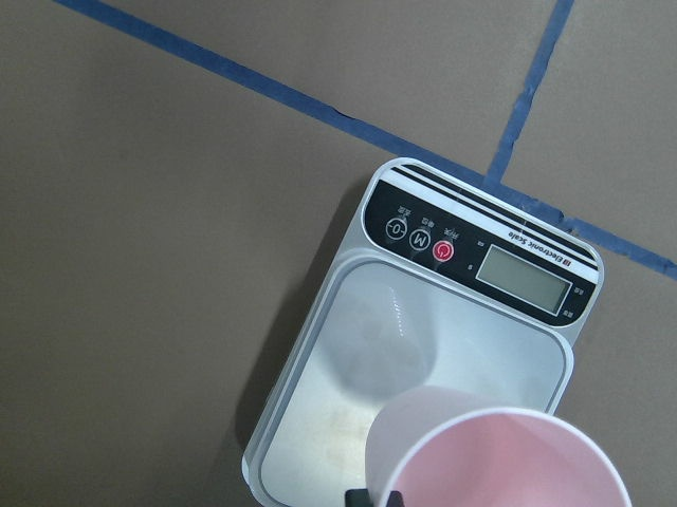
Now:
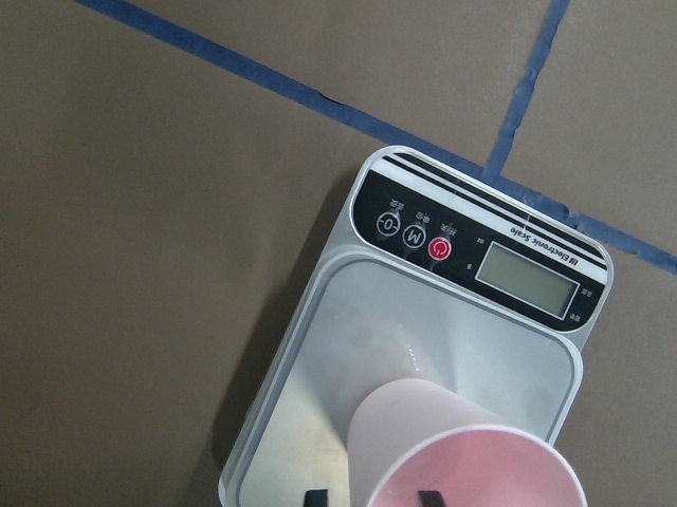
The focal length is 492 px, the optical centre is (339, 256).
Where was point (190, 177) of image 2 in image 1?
[218, 186]
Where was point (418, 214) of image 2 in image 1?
[423, 220]
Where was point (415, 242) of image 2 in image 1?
[420, 245]
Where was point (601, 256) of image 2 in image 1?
[592, 257]
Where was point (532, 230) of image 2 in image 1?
[528, 234]
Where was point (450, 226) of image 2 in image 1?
[452, 230]
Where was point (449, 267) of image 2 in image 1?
[451, 268]
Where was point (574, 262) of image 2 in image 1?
[568, 263]
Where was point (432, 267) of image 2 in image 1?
[436, 268]
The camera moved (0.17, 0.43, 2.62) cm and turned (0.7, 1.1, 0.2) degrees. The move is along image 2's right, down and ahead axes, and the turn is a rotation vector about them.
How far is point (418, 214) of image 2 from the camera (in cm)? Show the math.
In image 1: (423, 220)
Lens distortion: small
With the camera's turn undone = (423, 220) rotated by (-0.7, -1.1, -0.2) degrees = (413, 226)
Shift in y = 226 − 214 = 12 px
Pixels from centre = 226 − 256 = -30 px
Depth = (focal length × move down − pixels from centre × move ahead) ÷ shift = (492 × 0.43 − (-30) × 2.62) ÷ 12 = (211.56 − (-78.6)) ÷ 12 = 290.16 ÷ 12 = 24.2 cm
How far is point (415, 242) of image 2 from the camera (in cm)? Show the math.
In image 1: (420, 245)
Lens distortion: small
With the camera's turn undone = (420, 245) rotated by (-0.7, -1.1, -0.2) degrees = (410, 251)
Shift in y = 251 − 242 = 9 px, too small to triangulate
Depth by eye ≈ 24.8 cm
